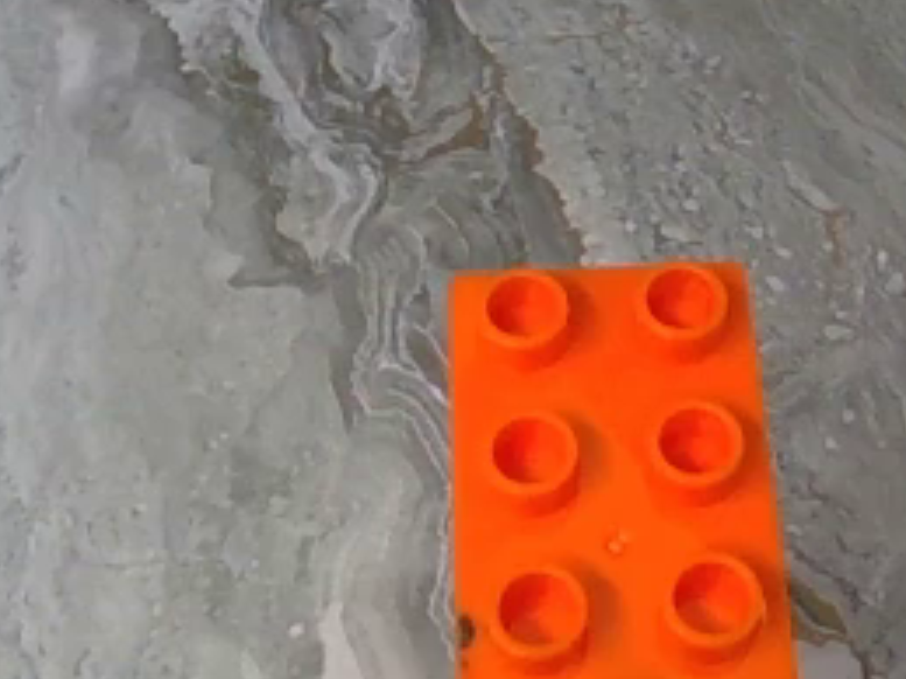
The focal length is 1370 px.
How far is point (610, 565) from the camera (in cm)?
13.0
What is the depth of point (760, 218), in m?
0.277
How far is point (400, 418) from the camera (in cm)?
25.4
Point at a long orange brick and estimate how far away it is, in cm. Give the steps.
Location: (613, 579)
Endpoints: (451, 545), (777, 536)
Size in the image = √((777 − 451)² + (545 − 536)²) = 326 px
True size ≈ 3.1 cm
Distance from the camera = focal length × true size ÷ size in the image = 1370 × 3.1 ÷ 326 = 13.0 cm
